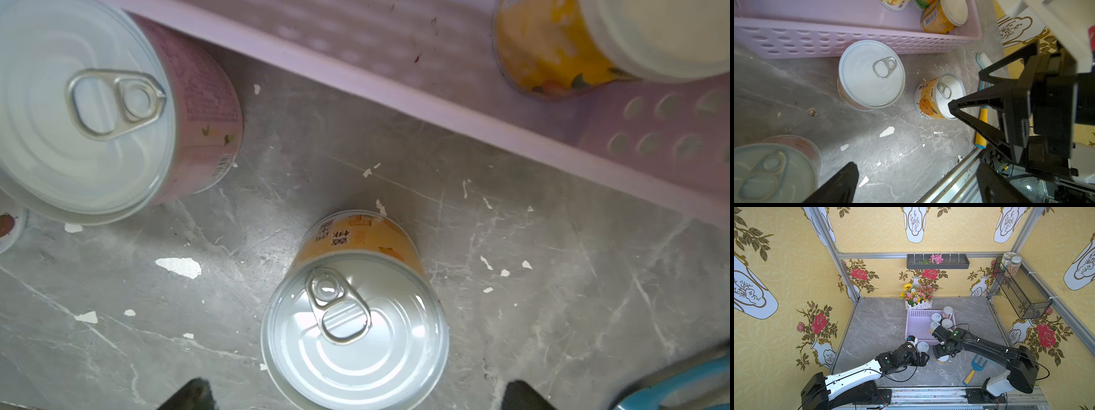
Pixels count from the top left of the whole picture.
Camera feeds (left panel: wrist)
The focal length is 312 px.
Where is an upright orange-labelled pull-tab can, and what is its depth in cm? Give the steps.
Location: (354, 348)
Edges: (263, 360), (430, 286)
Span in pixels = √((430 - 263)² + (360 - 286)²) = 183 px
Real span ≈ 7.5 cm
Distance from the camera = focal length × real span / span in pixels = 312 × 7.5 / 183 = 12.8 cm
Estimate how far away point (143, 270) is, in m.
0.188
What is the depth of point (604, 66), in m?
0.102
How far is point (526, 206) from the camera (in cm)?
17.5
